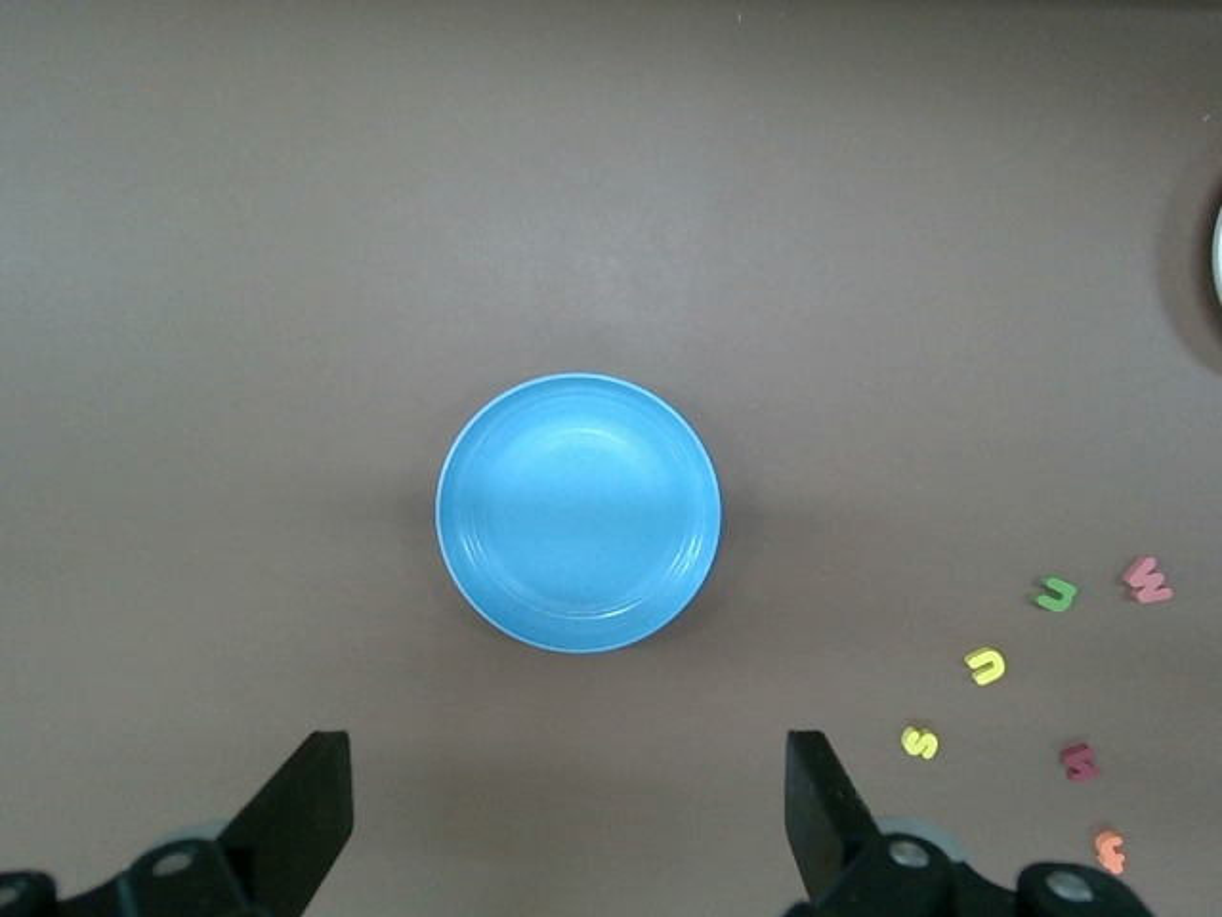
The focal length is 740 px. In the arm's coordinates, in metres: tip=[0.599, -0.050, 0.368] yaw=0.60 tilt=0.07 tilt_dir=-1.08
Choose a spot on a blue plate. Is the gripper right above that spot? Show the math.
Blue plate: pixel (579, 501)
Going straight down, the gripper lands at: (606, 472)
Error right in the image ~ -0.020 m
Error up in the image ~ -0.020 m
Image right, in the arm's axes = (cos(yaw), sin(yaw)) = (cos(0.60), sin(0.60)) = (0.825, 0.565)
Image up, in the arm's axes = (-sin(yaw), cos(yaw)) = (-0.565, 0.825)
Move = error right * image right + error up * image up = -0.020 * (0.825, 0.565) + (-0.020) * (-0.565, 0.825) = (-0.005, -0.028) m
Goal = tip + move = (0.599, -0.050) + (-0.005, -0.028) = (0.594, -0.078) m
Distance to move = sqrt((-0.005)**2 + (-0.028)**2) = 0.028 m
Lined up (within 0.02 m)? 0.028 >= 0.02, so no
